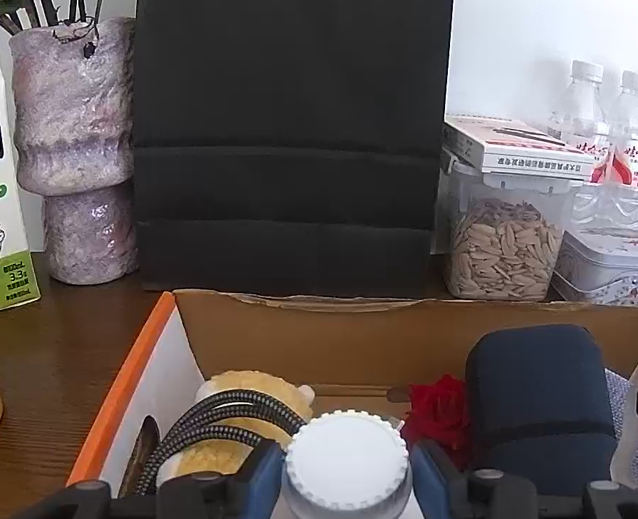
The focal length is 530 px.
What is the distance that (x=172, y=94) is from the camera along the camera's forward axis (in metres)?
0.409

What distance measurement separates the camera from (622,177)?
18.93 inches

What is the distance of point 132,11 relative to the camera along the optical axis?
0.465 m

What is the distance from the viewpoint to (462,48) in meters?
0.488

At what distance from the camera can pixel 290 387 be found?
256 millimetres

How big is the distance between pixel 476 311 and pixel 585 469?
4.98 inches

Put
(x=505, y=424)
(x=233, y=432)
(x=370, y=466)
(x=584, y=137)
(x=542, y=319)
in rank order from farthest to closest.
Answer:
(x=584, y=137), (x=542, y=319), (x=505, y=424), (x=233, y=432), (x=370, y=466)

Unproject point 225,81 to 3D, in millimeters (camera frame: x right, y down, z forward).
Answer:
(-75, -143, 406)

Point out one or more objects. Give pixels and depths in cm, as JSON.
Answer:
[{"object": "white ribbed cap", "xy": [347, 473], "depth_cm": 13.1}, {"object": "orange box", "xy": [117, 388], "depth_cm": 21.4}]

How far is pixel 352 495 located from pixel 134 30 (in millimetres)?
397

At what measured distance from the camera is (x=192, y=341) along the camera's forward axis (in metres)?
0.314

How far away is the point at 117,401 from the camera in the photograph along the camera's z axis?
0.674ft

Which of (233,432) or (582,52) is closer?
(233,432)

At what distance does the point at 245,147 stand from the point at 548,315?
0.265 metres

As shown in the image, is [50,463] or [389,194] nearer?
[50,463]

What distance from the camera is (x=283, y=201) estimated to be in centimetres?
43.8

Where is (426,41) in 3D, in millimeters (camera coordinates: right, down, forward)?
(80, -169, 381)

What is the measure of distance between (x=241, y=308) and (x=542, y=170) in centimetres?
24.5
